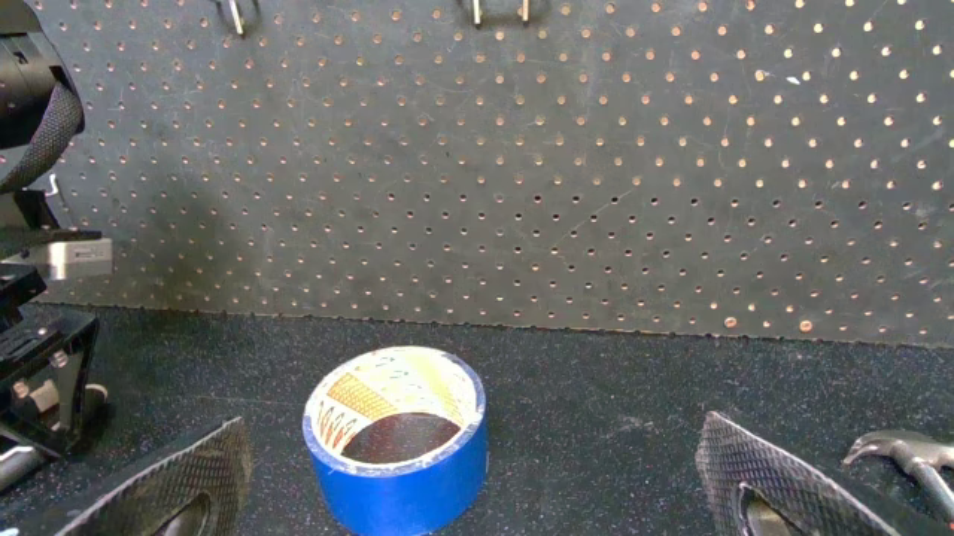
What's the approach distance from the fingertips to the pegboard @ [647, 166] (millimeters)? Approx. 238 millimeters.
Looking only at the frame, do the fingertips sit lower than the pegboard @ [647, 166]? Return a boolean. True.
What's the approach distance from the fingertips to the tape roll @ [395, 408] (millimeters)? Approx. 152 millimeters.
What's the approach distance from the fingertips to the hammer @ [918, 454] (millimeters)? Approx. 108 millimeters.
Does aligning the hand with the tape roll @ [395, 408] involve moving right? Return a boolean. False
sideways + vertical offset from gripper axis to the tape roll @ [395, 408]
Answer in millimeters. Left: 52 millimeters, down: 144 millimeters.
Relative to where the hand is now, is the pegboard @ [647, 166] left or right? Right.
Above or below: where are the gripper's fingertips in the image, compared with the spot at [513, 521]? Above.
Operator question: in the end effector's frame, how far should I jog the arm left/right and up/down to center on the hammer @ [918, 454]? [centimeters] Right: 22.9 centimeters, down: 12.9 centimeters.
